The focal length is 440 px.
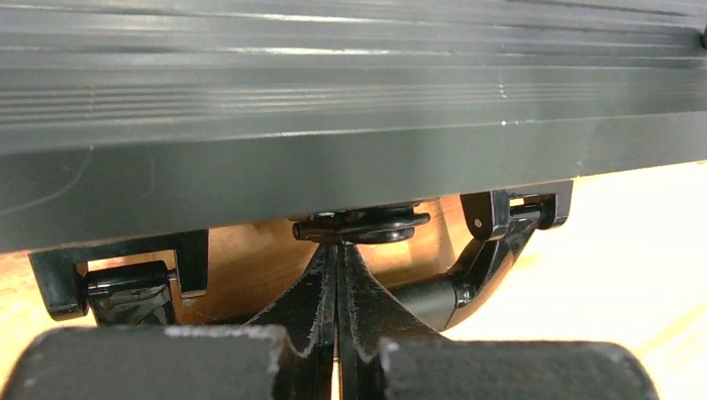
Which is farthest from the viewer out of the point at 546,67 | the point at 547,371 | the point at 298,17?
the point at 546,67

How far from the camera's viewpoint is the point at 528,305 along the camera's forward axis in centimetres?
20.7

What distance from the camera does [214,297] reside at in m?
0.15

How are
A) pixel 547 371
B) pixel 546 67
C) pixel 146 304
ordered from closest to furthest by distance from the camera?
1. pixel 547 371
2. pixel 546 67
3. pixel 146 304

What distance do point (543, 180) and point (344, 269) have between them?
0.05 m

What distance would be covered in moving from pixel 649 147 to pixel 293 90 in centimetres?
8.5

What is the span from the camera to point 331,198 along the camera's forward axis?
0.07m

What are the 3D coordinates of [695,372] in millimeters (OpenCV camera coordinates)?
(198, 100, 257)

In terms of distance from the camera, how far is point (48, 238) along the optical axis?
5.4 cm

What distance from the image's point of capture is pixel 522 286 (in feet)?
0.68

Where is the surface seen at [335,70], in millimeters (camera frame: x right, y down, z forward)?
(-3, -19, 63)

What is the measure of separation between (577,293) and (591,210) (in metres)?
0.04

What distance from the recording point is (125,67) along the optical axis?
0.05 m

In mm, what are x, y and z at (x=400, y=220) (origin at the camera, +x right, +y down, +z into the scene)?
(11, 5, 108)

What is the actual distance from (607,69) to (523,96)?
25 millimetres

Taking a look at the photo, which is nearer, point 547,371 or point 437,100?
point 547,371

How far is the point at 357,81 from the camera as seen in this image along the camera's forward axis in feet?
0.21

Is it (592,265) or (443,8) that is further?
(592,265)

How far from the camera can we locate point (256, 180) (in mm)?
62

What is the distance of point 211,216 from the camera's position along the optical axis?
2.42 inches

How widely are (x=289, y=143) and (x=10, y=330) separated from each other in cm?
12.1

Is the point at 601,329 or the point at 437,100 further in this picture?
the point at 601,329

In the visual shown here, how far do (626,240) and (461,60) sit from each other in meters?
0.21
